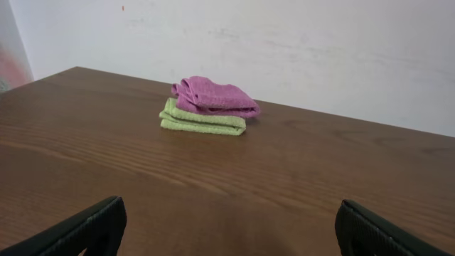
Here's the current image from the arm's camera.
The left-right offset of the purple cloth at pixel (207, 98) with respect to the end effector is 3.8 cm left.
The fingertips would draw even with the purple cloth after a forward move of 32.6 cm.
